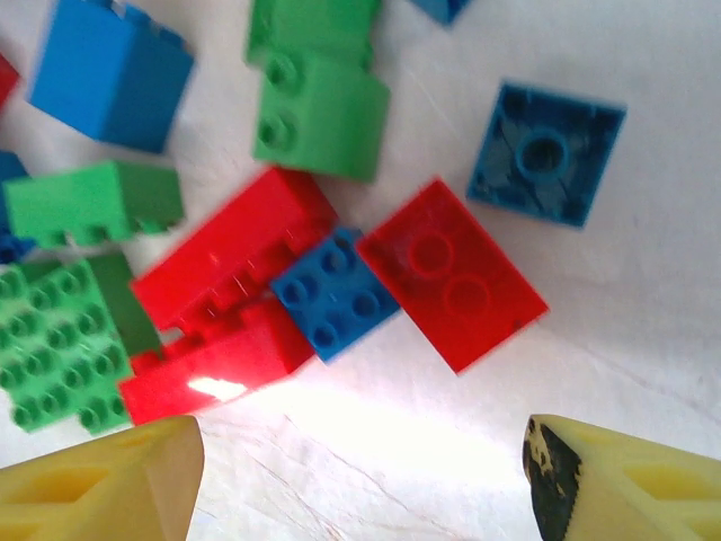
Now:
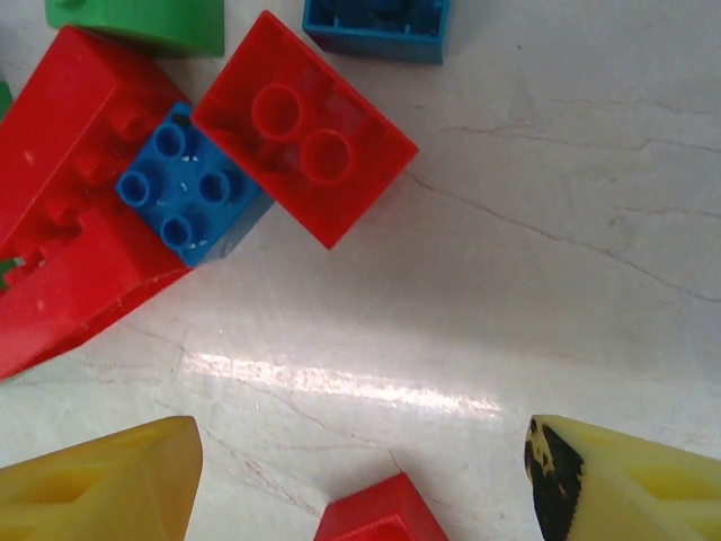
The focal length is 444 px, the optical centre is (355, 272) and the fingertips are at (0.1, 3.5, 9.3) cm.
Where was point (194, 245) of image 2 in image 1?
[335, 348]
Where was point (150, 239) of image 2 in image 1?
[295, 335]
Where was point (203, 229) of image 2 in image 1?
[342, 333]
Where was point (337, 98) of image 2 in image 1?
[484, 253]
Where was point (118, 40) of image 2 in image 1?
[299, 171]
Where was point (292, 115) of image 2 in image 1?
[443, 259]
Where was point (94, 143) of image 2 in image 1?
[265, 252]
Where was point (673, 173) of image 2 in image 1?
out of view
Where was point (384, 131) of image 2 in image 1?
[521, 288]
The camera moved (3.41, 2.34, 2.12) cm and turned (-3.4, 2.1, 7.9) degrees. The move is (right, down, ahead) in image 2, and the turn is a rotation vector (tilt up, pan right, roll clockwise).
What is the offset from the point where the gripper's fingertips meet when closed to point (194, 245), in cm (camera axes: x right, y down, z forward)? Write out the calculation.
Match in image 1: (335, 348)
Lens distortion: small
Corrected for the turn = (335, 348) rotated by (3.4, -2.1, -7.9) degrees = (328, 324)
Parallax in x = 328 - 194 = 134 px
Pixels from centre = 328 - 355 = -27 px
Depth = (focal length · move right - pixels from centre · move ahead) / parallax = (444 · 3.41 - (-27) · 2.12) / 134 = (1514.04 - (-57.24)) / 134 = 1571.28 / 134 = 11.7 cm
Right of the camera = (x - centre x) · depth / focal length = (194 - 355) · 11.7 / 444 = -4.2 cm
Down from the camera = (y - centre y) · depth / focal length = (245 - 272) · 11.7 / 444 = -0.7 cm
Offset = (right, down, depth) - fingertips = (-4.2, -0.7, 11.7) - (0.1, 3.5, 9.3) = (-4.3, -4.2, 2.4) cm
Between the fingers? no
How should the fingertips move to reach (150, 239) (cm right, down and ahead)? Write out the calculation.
Match in image 1: (295, 335)
Lens distortion: small
Corrected for the turn = (295, 335) rotated by (3.4, -2.1, -7.9) degrees = (286, 317)
Parallax in x = 286 - 150 = 136 px
Pixels from centre = 286 - 355 = -69 px
Depth = (focal length · move right - pixels from centre · move ahead) / parallax = (444 · 3.41 - (-69) · 2.12) / 136 = (1514.04 - (-146.28)) / 136 = 1660.32 / 136 = 12.2 cm
Right of the camera = (x - centre x) · depth / focal length = (150 - 355) · 12.2 / 444 = -5.6 cm
Down from the camera = (y - centre y) · depth / focal length = (239 - 272) · 12.2 / 444 = -0.9 cm
Offset = (right, down, depth) - fingertips = (-5.6, -0.9, 12.2) - (0.1, 3.5, 9.3) = (-5.7, -4.4, 2.9) cm
Between the fingers? no
